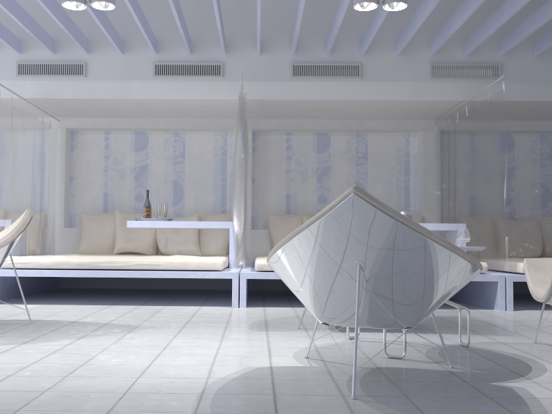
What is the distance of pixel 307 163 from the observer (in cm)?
743

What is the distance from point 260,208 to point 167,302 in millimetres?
2238

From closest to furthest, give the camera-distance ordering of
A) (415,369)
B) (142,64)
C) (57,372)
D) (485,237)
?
(57,372)
(415,369)
(485,237)
(142,64)

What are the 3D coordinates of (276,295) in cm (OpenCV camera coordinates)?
(1, 92, 634)

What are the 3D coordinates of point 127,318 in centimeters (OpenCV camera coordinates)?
(-106, 79, 432)

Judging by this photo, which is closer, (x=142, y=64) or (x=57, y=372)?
(x=57, y=372)

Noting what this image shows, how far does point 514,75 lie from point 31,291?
536 centimetres

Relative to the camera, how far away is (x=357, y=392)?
88.5 inches

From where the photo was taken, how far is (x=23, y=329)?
367 cm

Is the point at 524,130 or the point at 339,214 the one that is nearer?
the point at 339,214

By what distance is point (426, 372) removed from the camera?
8.67ft

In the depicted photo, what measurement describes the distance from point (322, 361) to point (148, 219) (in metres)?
3.56

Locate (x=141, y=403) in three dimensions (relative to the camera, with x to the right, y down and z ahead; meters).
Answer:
(-0.45, 0.66, 2.03)

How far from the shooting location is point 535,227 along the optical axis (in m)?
7.12

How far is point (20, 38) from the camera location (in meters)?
6.20

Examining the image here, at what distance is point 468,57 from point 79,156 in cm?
453

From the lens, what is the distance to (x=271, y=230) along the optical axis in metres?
7.08

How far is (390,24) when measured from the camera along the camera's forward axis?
6329mm

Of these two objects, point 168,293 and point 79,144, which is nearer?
point 168,293

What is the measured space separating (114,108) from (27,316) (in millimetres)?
2981

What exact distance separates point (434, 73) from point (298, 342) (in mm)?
3878

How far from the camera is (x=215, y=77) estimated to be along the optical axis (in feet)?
20.4

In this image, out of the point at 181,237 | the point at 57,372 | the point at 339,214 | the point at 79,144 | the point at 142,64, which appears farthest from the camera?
the point at 79,144
